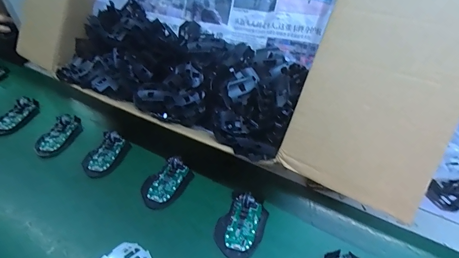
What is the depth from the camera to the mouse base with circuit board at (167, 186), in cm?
55.3
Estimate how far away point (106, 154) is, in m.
0.596
